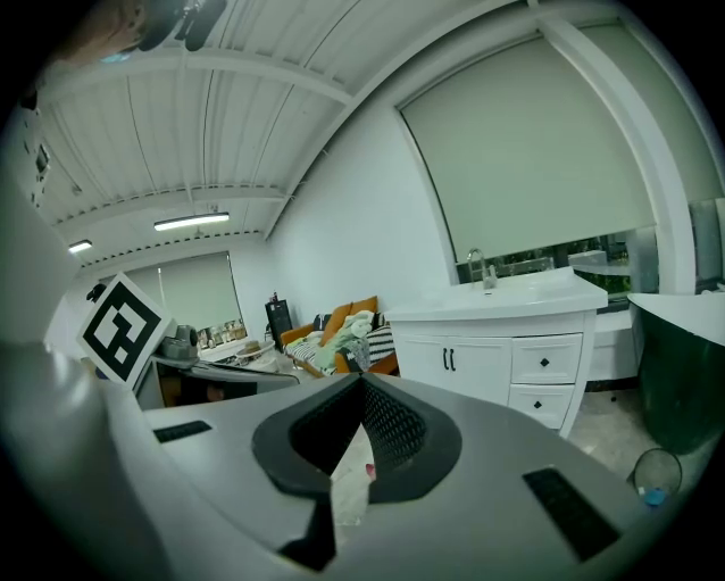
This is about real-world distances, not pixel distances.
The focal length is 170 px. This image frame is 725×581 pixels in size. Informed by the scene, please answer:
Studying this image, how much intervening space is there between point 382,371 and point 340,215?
1.704m

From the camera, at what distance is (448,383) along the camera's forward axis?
0.806m

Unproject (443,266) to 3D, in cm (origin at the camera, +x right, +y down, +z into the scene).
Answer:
(59.2, -17.4, 117.1)

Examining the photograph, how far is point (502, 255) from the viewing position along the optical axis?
3.295ft

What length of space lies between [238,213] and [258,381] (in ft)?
12.870

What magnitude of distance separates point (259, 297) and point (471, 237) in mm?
4424

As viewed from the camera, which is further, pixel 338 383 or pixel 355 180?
pixel 355 180

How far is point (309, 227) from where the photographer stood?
2.469m

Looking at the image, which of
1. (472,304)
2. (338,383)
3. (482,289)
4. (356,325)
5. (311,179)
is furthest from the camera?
(311,179)

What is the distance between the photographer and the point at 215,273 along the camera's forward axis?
333.8 cm

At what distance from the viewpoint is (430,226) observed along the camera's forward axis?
117.9 cm

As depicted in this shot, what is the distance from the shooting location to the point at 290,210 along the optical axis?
289.7cm

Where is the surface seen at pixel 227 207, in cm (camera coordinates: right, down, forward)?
(-246.1, -151.7, 246.1)

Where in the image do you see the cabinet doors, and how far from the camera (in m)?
[469,366], 0.707 m

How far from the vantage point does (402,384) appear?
8.5 cm

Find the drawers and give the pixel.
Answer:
(544, 364)

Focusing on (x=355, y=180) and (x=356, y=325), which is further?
(x=355, y=180)

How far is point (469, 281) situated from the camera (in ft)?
4.071

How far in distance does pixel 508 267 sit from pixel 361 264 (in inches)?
51.92
